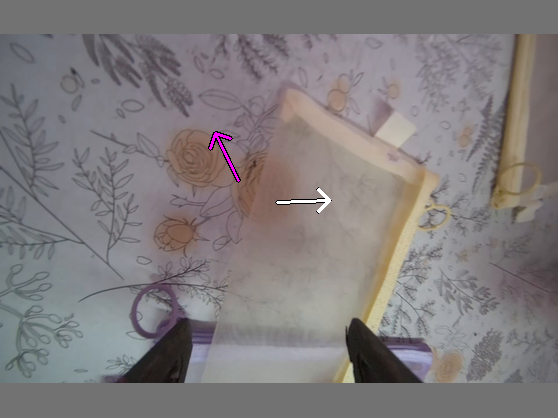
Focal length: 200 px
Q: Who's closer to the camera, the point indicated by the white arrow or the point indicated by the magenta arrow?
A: point indicated by the magenta arrow
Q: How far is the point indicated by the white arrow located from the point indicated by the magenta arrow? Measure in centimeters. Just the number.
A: 7.8
